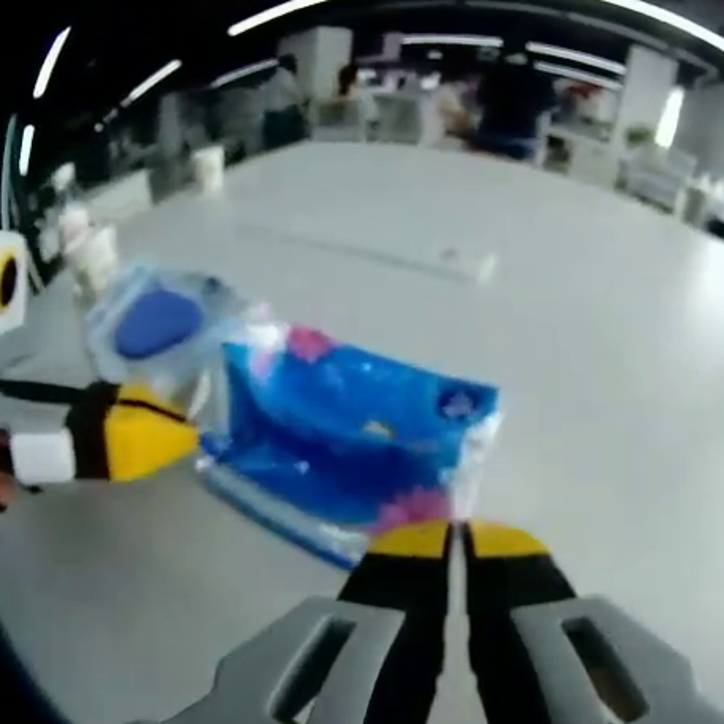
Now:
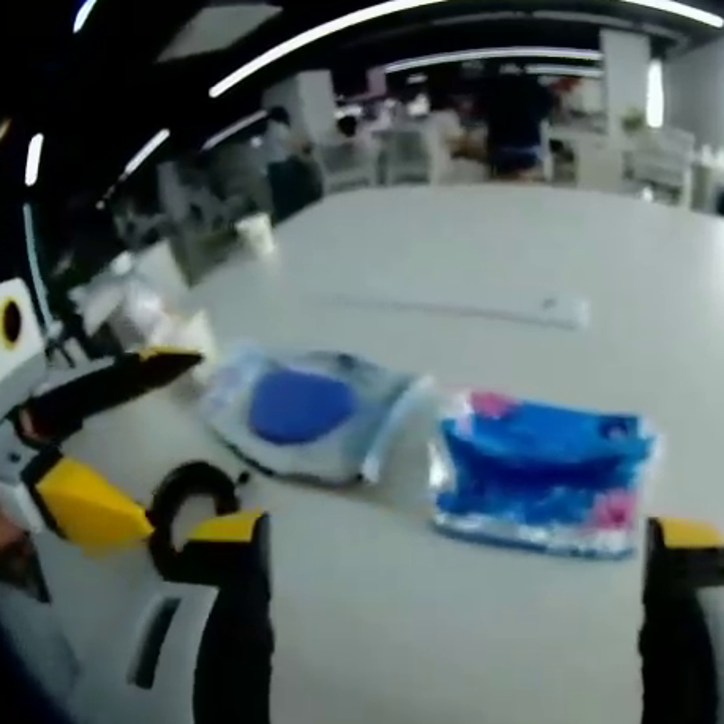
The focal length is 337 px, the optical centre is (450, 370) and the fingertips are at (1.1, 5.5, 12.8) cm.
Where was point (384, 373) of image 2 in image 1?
[231, 298]
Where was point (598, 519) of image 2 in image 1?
[391, 523]
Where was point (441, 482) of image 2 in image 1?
[216, 421]
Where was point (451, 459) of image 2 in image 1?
[227, 393]
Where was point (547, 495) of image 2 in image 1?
[337, 475]
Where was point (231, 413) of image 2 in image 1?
[105, 325]
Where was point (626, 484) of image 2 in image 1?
[438, 477]
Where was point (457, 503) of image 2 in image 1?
[226, 451]
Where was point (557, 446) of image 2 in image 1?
[367, 410]
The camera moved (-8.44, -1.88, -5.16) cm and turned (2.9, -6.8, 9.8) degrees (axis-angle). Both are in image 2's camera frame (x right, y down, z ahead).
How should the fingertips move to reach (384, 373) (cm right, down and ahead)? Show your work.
Match in image 1: (231, 298)
Lens distortion: too large to triangulate
Depth by eye ≈ 28.3 cm
Right of the camera = (x - centre x) × depth / focal length = (384 - 450) × 28.3 / 337 = -5.5 cm
Down from the camera = (y - centre y) × depth / focal length = (373 - 370) × 28.3 / 337 = 0.3 cm
From the fingertips = (right, down, depth) - fingertips = (-5.5, 0.3, 28.3) - (1.1, 5.5, 12.8) = (-6.6, -5.2, 15.5) cm
Would closing now pinch that exact spot? no
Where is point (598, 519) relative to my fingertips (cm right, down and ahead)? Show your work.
Match in image 1: (391, 523)
Lens distortion: too large to triangulate
Depth by eye ≈ 17.4 cm
Right of the camera ≈ 8.8 cm
Down from the camera ≈ 8.9 cm
From the fingertips = (right, down, depth) - fingertips = (8.8, 8.9, 17.4) - (1.1, 5.5, 12.8) = (7.7, 3.4, 4.6) cm
Would closing now pinch that exact spot? no
